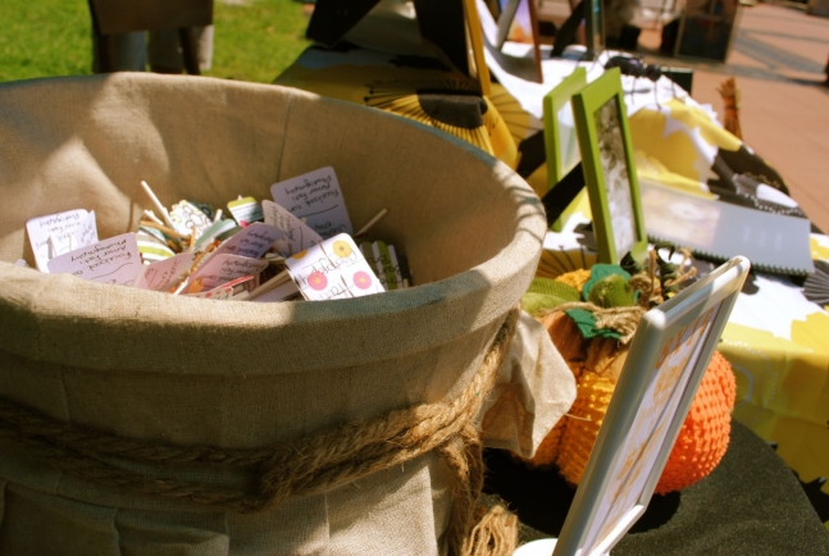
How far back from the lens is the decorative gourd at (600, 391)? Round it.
around 93 cm
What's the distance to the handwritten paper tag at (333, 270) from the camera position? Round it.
around 83 cm
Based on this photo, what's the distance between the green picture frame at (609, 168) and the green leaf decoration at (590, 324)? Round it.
around 35 cm
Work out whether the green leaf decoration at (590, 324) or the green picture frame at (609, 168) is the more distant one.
the green picture frame
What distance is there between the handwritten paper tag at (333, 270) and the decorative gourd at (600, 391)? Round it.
around 27 cm
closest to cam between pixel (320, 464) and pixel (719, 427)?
pixel (320, 464)
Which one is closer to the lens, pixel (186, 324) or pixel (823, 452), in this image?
pixel (186, 324)
